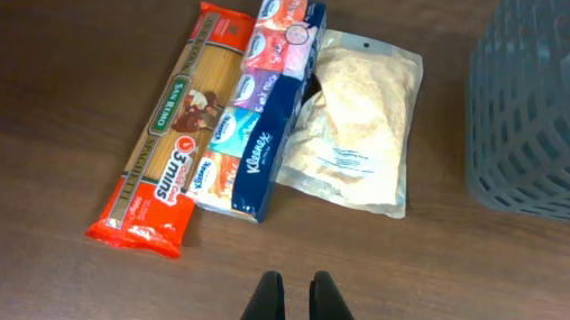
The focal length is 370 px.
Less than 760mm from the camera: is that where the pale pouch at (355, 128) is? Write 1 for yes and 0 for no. 1
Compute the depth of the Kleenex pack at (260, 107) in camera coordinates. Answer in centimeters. 38.7cm
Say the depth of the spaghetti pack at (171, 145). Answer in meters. 0.399m
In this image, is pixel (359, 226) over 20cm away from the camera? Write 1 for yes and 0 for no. 1
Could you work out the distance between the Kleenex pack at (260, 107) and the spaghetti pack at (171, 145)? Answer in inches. 4.1in
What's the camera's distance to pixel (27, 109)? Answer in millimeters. 454mm
